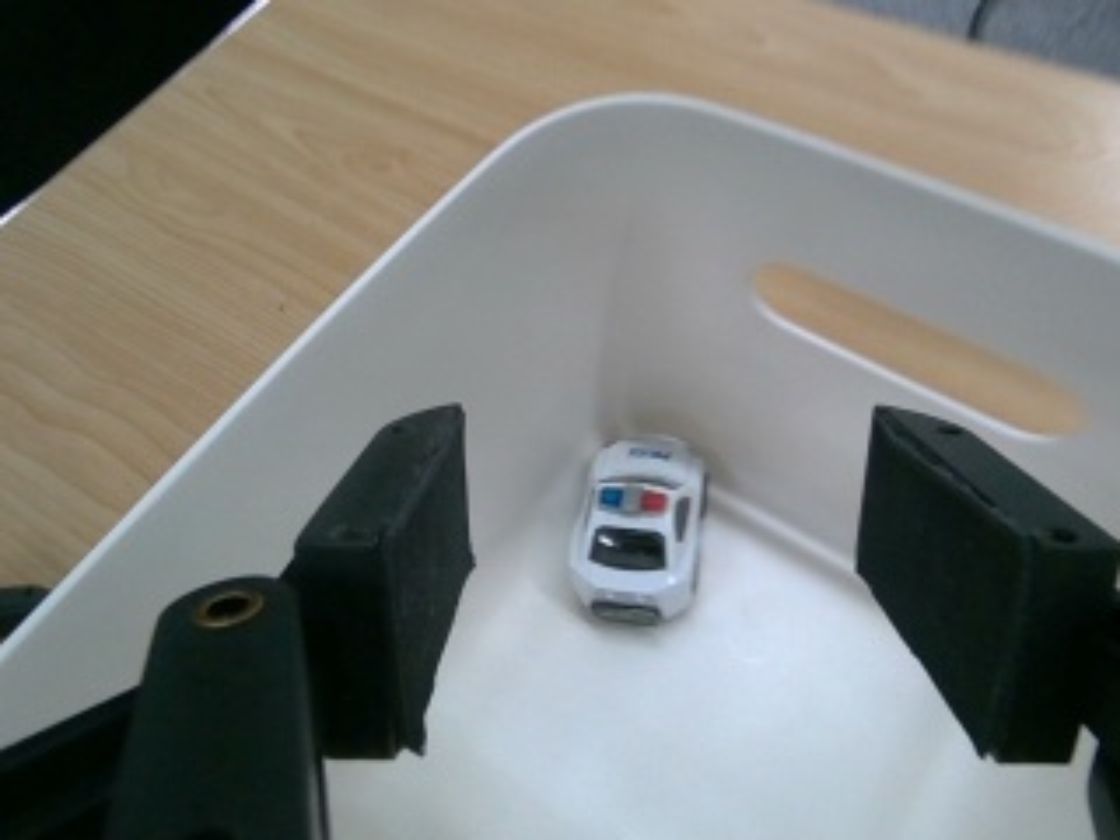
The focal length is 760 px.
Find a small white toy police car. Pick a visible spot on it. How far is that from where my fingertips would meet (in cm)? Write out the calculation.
Where the fingertips would meet: pixel (660, 463), depth ~ 11.2 cm
Small white toy police car: pixel (635, 544), depth ~ 24.7 cm
Forward = object depth - fingertip depth = 24.7 - 11.2 = 13.5 cm
Right of the fingertips ~ 0.2 cm
Down from the fingertips ~ 3.4 cm
Total distance = sqrt(forward**2 + right**2 + down**2) = sqrt(13.5**2 + 0.2**2 + 3.4**2) = 13.9 cm
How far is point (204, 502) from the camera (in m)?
0.142
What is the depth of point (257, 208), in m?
0.378
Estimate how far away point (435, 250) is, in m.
0.162
